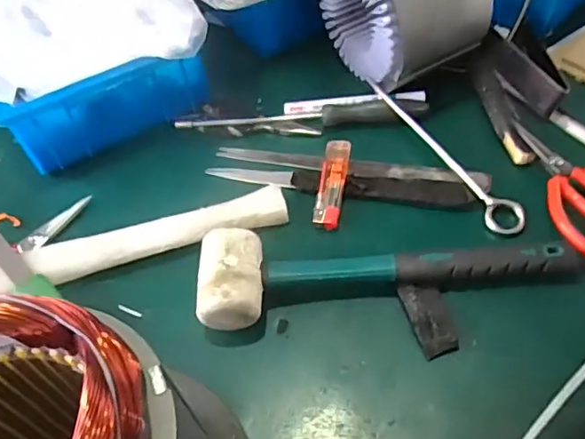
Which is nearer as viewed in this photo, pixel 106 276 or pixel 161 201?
pixel 106 276

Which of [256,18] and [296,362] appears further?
[256,18]

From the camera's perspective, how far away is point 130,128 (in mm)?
568

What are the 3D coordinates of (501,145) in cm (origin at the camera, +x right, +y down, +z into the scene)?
(19.7, -7.0, 51.9)

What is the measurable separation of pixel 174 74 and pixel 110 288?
22.0 cm

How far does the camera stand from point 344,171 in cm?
50.4

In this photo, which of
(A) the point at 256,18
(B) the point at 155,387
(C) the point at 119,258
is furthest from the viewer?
(A) the point at 256,18

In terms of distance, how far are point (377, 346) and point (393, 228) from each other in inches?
4.13

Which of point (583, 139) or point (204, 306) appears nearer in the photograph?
point (204, 306)

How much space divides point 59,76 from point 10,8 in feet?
0.266

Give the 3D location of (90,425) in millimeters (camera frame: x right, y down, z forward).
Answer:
(-76, 78, 214)

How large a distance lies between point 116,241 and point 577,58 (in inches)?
19.30

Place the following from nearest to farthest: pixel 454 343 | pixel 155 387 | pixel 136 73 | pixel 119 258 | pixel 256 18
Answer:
pixel 155 387
pixel 454 343
pixel 119 258
pixel 136 73
pixel 256 18

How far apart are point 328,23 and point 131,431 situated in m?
0.475

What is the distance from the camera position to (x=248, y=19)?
0.596 metres

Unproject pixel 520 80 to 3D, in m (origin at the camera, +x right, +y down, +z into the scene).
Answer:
(0.220, -0.134, 0.531)

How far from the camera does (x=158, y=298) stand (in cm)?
45.9

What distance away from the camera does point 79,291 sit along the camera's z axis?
458 millimetres

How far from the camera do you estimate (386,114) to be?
533mm

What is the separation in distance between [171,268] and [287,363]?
130 millimetres

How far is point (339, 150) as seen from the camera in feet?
1.673

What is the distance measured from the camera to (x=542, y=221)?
0.455 metres

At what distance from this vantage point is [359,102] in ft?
1.801
